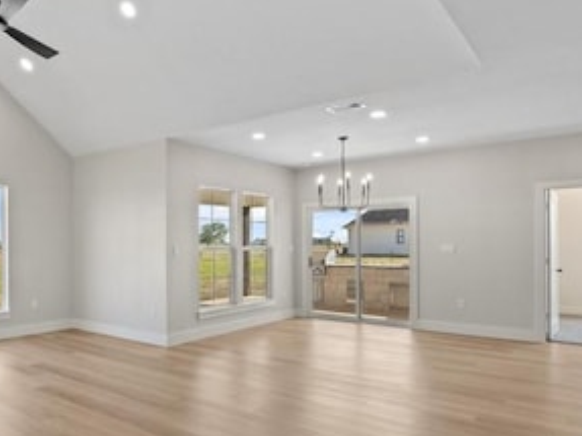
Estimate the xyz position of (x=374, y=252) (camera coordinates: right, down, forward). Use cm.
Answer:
(126, 60, 856)

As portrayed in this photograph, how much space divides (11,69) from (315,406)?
5.39 meters

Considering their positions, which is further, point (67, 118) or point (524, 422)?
point (67, 118)

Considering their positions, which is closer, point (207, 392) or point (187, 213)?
point (207, 392)

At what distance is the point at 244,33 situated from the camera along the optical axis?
4.38 m

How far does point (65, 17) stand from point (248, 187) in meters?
3.83

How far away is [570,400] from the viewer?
14.6 ft

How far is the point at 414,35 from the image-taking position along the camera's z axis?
404cm

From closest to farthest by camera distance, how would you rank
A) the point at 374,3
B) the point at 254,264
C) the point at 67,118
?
the point at 374,3 < the point at 67,118 < the point at 254,264

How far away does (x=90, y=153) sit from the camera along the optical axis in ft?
23.1

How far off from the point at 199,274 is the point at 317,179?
9.72ft

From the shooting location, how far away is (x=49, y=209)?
6917 millimetres

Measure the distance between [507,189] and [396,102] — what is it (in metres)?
2.96

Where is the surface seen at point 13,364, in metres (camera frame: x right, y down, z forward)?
(-3.01, 1.58, 4.88)

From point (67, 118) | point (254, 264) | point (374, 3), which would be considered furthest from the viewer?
point (254, 264)

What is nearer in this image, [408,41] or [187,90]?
[408,41]

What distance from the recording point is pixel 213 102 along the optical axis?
5.36m

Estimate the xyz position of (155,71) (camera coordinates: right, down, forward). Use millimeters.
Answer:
(-1454, -1510, 5138)

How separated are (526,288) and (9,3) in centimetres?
677

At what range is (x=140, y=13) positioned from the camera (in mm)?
4517

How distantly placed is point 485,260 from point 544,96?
9.20ft

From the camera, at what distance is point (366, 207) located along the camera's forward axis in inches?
331

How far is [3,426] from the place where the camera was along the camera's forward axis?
3164 mm
